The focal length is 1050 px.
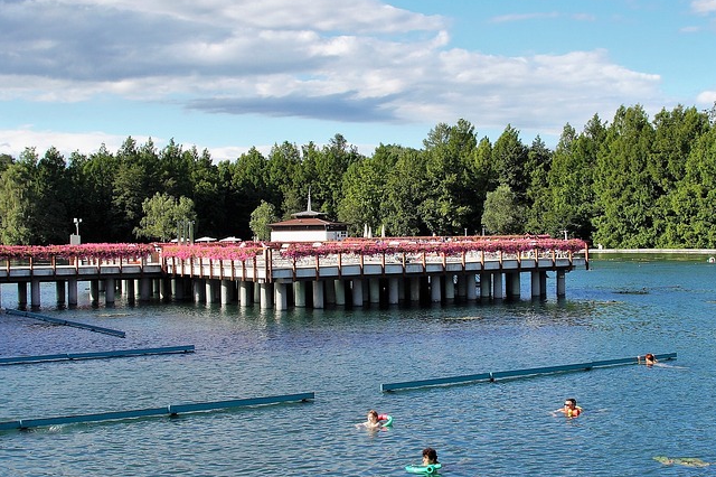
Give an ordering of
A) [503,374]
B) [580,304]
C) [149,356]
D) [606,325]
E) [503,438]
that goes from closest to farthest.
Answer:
[503,438] → [503,374] → [149,356] → [606,325] → [580,304]

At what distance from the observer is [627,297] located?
7075cm

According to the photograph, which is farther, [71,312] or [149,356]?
[71,312]

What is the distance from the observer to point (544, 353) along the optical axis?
4229 cm

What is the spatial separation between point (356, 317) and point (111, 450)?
107 feet

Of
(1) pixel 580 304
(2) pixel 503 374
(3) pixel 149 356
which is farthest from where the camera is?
(1) pixel 580 304

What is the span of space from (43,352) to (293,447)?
21565 millimetres

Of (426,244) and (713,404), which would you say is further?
(426,244)

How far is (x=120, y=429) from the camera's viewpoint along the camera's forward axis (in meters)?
28.6

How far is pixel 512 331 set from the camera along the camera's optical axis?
165 ft

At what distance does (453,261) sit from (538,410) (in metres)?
34.9

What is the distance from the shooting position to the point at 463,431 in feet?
90.7

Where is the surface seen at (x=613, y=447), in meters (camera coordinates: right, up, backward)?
(6.31, -5.15, -25.58)

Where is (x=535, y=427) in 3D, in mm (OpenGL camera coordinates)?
(4780, -5076, -28013)

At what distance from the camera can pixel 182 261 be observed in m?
71.7

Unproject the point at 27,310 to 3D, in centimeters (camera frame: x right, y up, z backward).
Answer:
(-2087, -457, -6739)

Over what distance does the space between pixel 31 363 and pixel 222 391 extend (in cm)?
1070

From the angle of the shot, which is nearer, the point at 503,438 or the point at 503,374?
the point at 503,438

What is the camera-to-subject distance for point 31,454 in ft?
85.5

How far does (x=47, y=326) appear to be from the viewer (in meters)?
56.6

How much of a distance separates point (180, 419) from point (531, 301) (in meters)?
41.0

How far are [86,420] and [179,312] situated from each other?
119ft

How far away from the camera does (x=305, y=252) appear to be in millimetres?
62063
